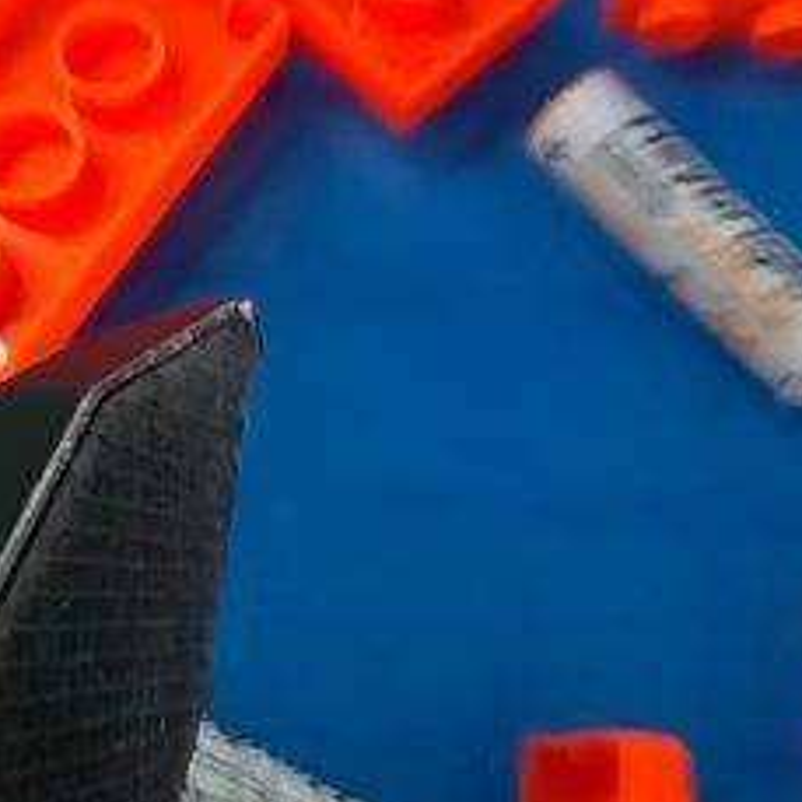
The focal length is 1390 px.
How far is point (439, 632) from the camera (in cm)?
15.5
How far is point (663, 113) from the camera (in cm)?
18.7
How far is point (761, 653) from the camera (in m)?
0.159
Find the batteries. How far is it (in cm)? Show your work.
Location: (698, 229)
Endpoints: (658, 278), (742, 194)
Span in the image = √((742 − 658)² + (278 − 194)²) = 119 px
Real span ≈ 1.5 cm
Depth = focal length × real span ÷ span in the image = 1390 × 1.5 ÷ 119 = 17.5 cm
